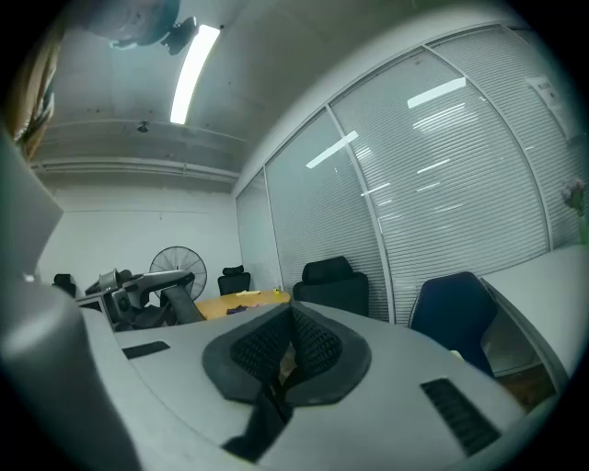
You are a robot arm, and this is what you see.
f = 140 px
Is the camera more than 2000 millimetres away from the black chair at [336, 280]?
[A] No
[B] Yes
A
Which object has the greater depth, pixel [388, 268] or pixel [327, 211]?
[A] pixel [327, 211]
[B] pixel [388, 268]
A
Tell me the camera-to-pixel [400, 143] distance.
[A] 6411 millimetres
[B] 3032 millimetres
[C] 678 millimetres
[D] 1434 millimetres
C
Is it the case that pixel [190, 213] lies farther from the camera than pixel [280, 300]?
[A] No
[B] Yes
B
